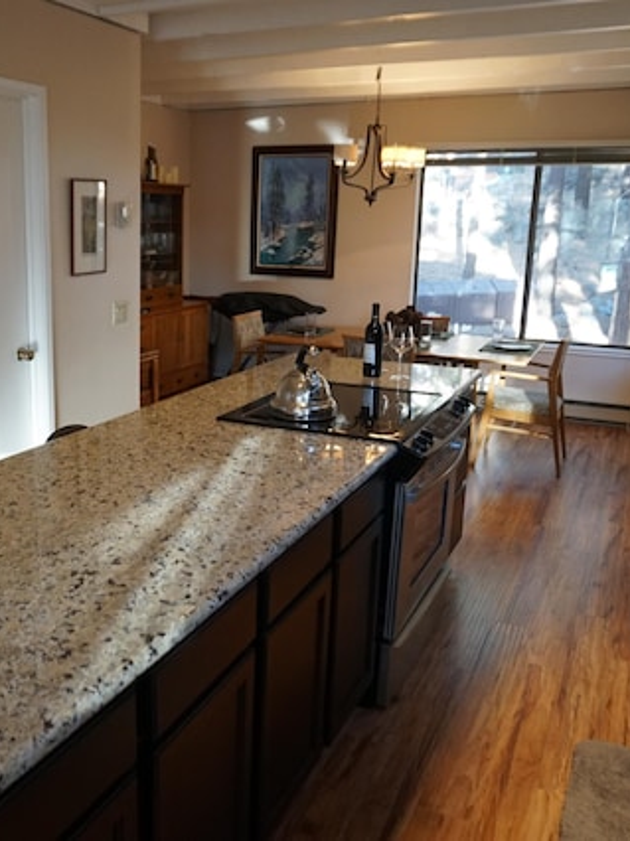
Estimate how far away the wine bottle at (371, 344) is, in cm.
351.2
